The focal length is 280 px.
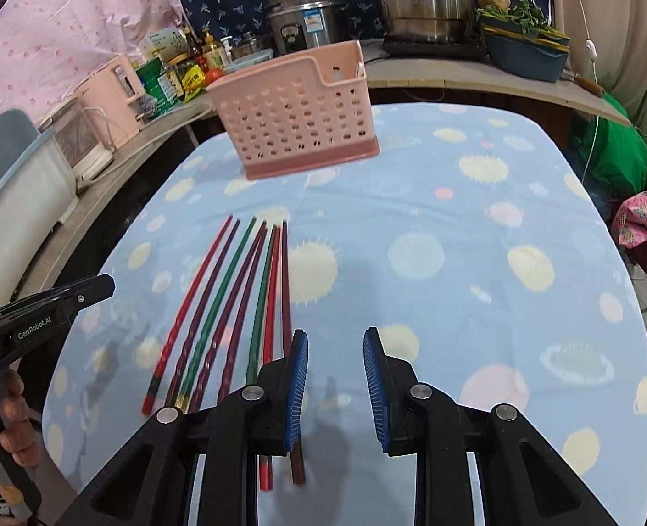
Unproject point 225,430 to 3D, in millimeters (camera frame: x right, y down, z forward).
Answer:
(-26, 43, 61)

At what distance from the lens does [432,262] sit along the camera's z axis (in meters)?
0.218

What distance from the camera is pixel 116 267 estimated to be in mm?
339

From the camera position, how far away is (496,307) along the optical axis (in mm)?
179

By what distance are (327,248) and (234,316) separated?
102 mm

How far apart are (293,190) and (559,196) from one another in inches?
12.28

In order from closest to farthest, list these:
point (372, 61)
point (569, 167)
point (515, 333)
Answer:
point (515, 333)
point (569, 167)
point (372, 61)

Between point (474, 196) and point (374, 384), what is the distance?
0.238 meters

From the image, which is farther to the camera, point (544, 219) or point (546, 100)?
point (546, 100)

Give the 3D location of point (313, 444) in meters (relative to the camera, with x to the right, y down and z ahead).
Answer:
(-0.007, 0.117, 0.156)

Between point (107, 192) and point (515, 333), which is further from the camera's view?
point (107, 192)

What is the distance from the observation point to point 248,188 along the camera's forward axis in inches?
14.17

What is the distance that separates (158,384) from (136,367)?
0.143ft

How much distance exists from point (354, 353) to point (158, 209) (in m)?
0.392

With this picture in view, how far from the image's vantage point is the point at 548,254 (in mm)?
192

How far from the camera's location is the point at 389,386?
0.080 m

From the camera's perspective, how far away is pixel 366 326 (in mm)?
200

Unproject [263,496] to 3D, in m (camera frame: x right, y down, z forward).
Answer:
(-0.042, 0.153, 0.137)

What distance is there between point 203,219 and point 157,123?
1.584 feet

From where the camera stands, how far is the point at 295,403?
0.271 ft

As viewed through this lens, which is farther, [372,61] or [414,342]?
[372,61]

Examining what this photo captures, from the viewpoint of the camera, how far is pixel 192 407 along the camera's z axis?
0.188 m

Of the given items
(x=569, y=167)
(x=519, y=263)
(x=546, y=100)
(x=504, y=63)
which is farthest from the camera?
(x=504, y=63)
